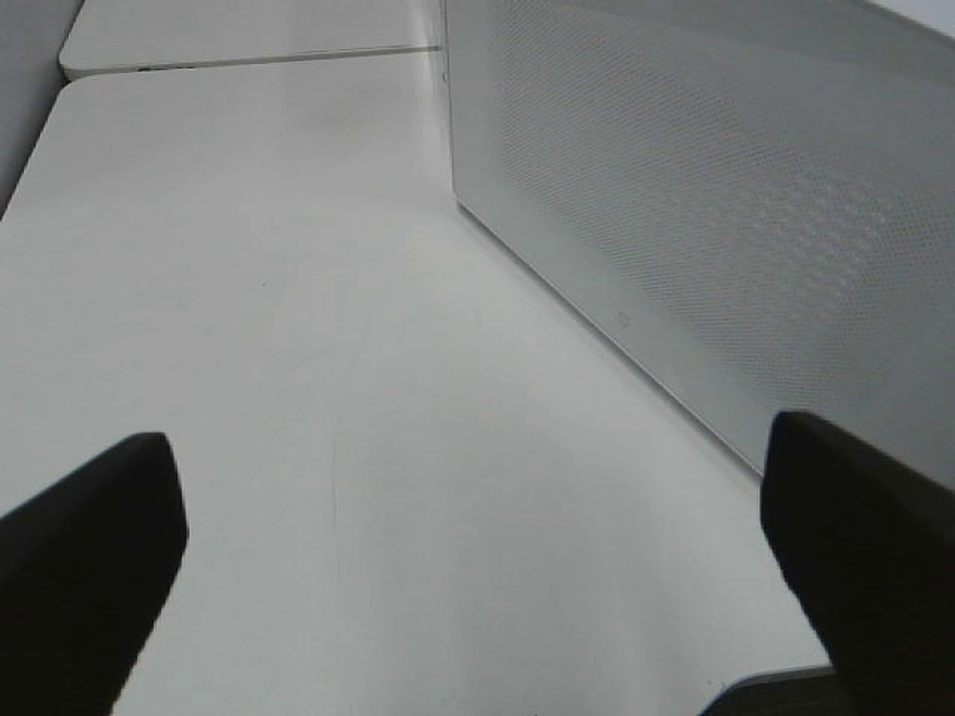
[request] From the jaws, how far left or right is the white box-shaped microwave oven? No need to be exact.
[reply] Right: 109mm.
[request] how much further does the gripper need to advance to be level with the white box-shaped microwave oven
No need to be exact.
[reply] 218mm.
